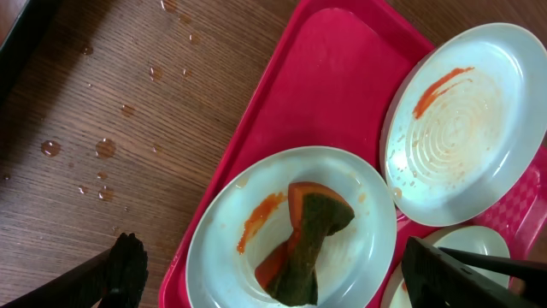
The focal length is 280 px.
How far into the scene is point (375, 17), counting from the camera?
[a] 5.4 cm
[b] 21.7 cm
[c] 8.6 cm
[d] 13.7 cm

[b] 21.7 cm

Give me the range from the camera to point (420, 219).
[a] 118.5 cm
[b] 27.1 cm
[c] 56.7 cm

[b] 27.1 cm

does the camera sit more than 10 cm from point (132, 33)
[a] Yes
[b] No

[a] Yes

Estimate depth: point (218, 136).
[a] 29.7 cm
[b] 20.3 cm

[b] 20.3 cm

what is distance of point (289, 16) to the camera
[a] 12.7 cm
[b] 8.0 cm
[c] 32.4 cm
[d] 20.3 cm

[d] 20.3 cm

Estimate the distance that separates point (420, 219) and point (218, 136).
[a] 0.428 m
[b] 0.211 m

[b] 0.211 m

